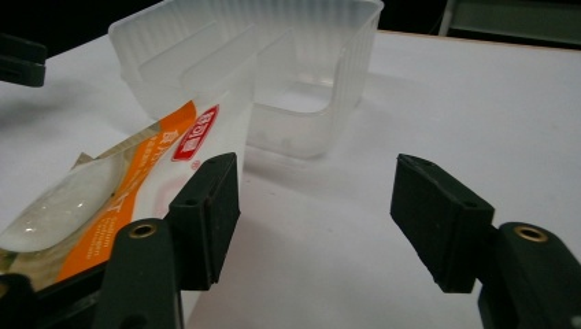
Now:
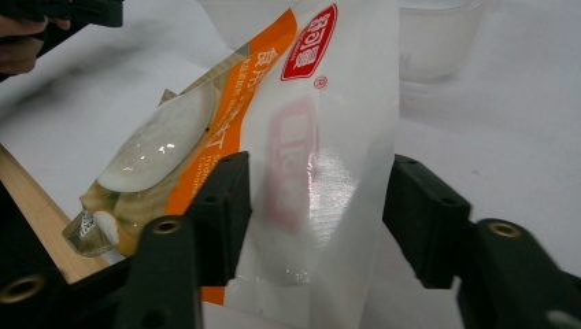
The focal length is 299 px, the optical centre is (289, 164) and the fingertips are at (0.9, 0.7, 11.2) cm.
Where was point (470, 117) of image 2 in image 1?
[331, 188]
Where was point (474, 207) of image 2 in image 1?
[323, 256]
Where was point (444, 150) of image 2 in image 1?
[310, 212]
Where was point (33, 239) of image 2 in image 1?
out of view
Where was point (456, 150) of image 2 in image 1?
[319, 212]
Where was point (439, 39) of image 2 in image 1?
[306, 131]
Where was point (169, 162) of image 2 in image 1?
[73, 223]
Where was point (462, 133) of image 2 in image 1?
[324, 200]
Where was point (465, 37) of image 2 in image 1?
[324, 131]
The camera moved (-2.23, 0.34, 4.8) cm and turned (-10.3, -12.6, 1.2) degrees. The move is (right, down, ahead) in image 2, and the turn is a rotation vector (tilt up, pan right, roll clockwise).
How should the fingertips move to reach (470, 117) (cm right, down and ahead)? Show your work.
Match in image 1: (331, 188)
Lens distortion: small
With the camera's turn undone = (331, 188) rotated by (10.3, 12.6, -1.2) degrees = (402, 132)
Disparity in x = 402 - 470 = -68 px
Pixels from centre = 402 - 289 = 113 px
Depth = (focal length * move right - pixels from centre * move ahead) / disparity = (299 * (-2.23) - 113 * 4.8) / (-68) = (-666.77 - 542.4) / (-68) = -1209.17 / (-68) = 17.8 cm
Right of the camera = (x - centre x) * depth / focal length = (470 - 289) * 17.8 / 299 = 10.8 cm
Down from the camera = (y - centre y) * depth / focal length = (117 - 164) * 17.8 / 299 = -2.8 cm
From the fingertips = (right, down, depth) - fingertips = (10.8, -2.8, 17.8) - (0.9, 0.7, 11.2) = (9.9, -3.5, 6.6) cm
Between the fingers? no
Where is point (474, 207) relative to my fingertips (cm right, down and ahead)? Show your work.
Match in image 1: (323, 256)
Lens distortion: small
With the camera's turn undone = (323, 256) rotated by (10.3, 12.6, -1.2) degrees = (391, 201)
Disparity in x = 391 - 474 = -83 px
Pixels from centre = 391 - 289 = 102 px
Depth = (focal length * move right - pixels from centre * move ahead) / disparity = (299 * (-2.23) - 102 * 4.8) / (-83) = (-666.77 - 489.6) / (-83) = -1156.37 / (-83) = 13.9 cm
Right of the camera = (x - centre x) * depth / focal length = (474 - 289) * 13.9 / 299 = 8.6 cm
Down from the camera = (y - centre y) * depth / focal length = (207 - 164) * 13.9 / 299 = 2.0 cm
From the fingertips = (right, down, depth) - fingertips = (8.6, 2.0, 13.9) - (0.9, 0.7, 11.2) = (7.7, 1.3, 2.7) cm
Between the fingers? no
